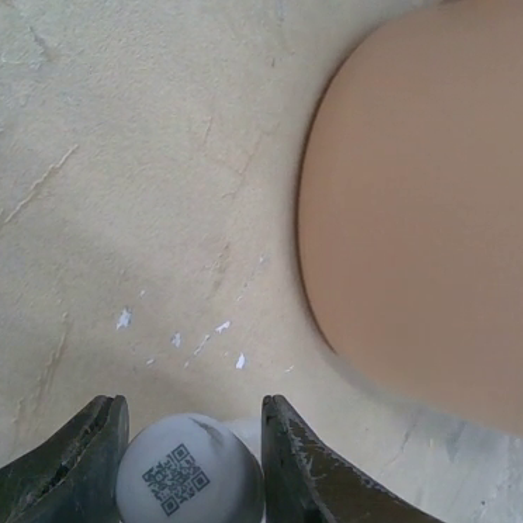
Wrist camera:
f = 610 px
the QR code grip opening: 0.4 in.
estimated depth of the QR code: 4.8 in.
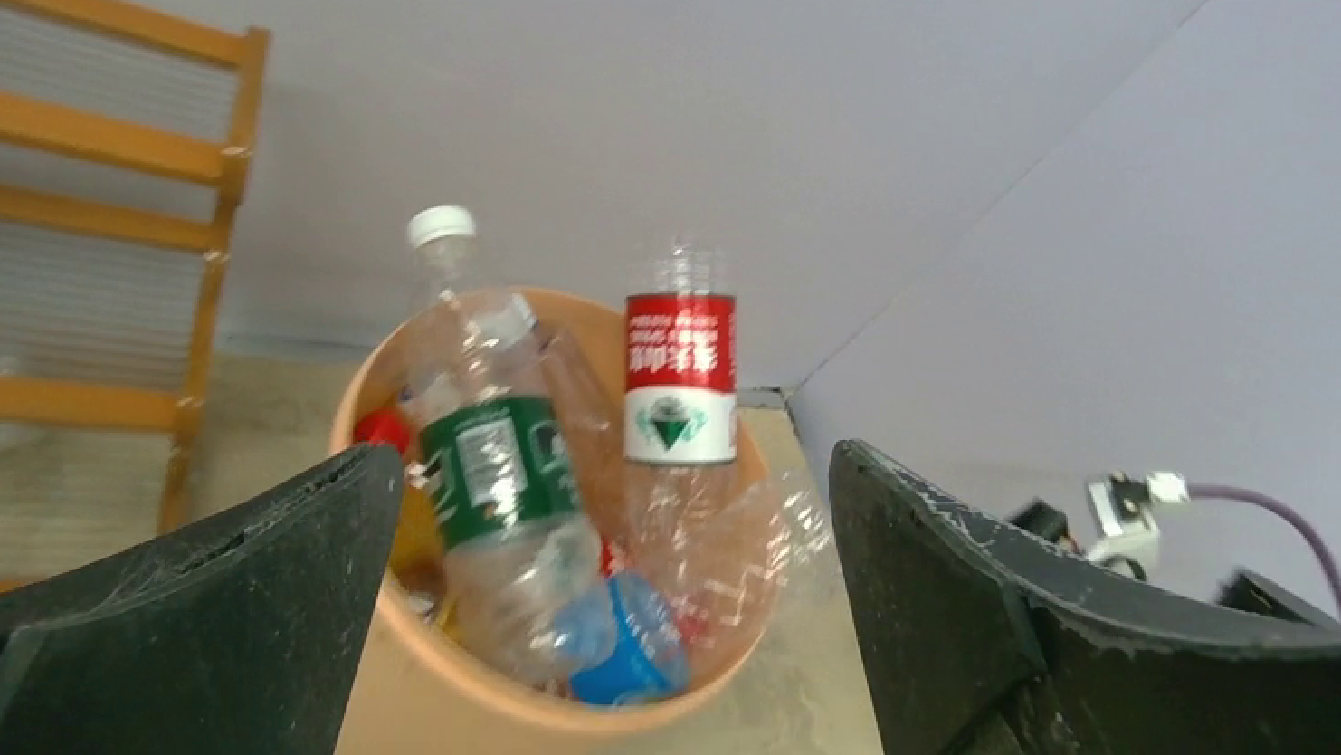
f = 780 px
the label at (494, 448) grip opening: 2.4 in.
estimated depth of the bottle at (514, 529): 12.7 in.
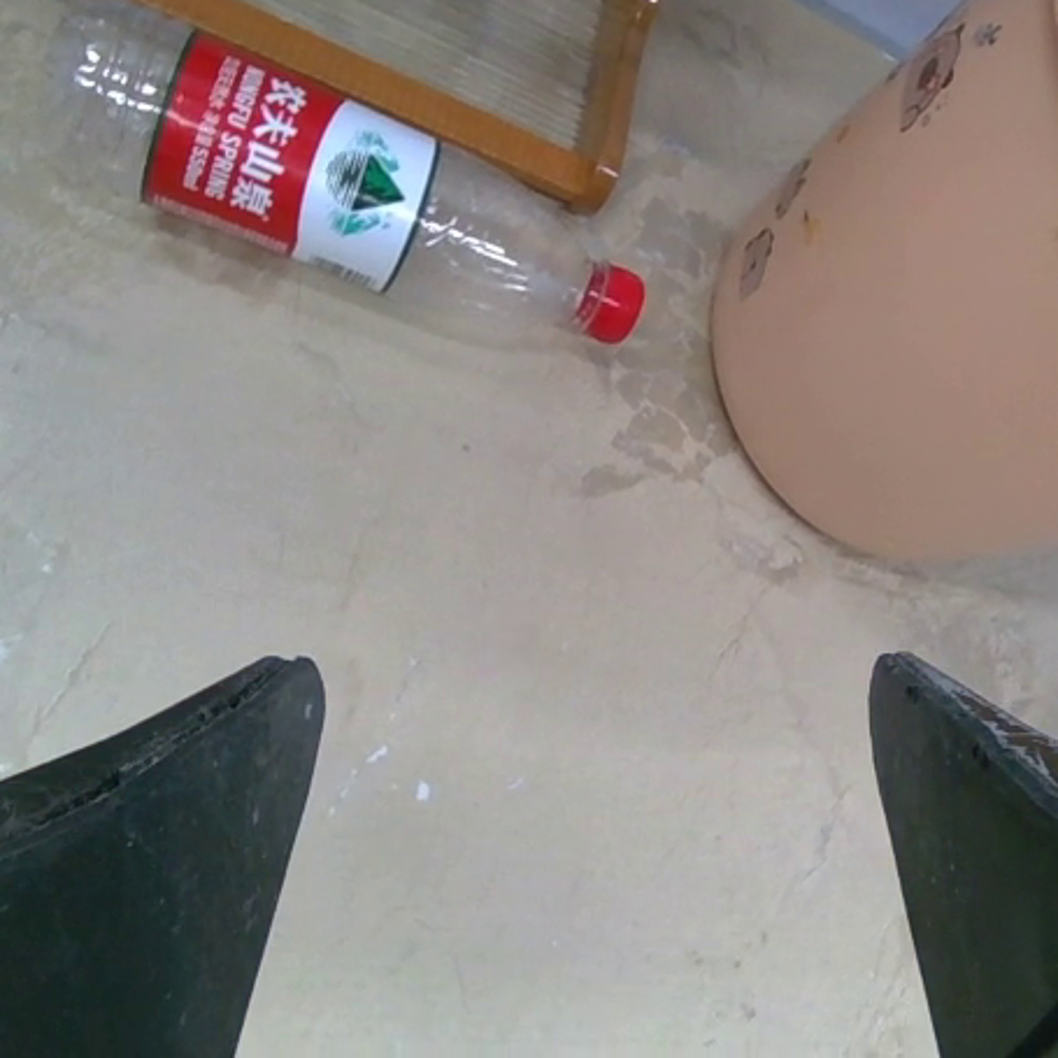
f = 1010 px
estimated depth of the bottle at (205, 133): 13.2 in.
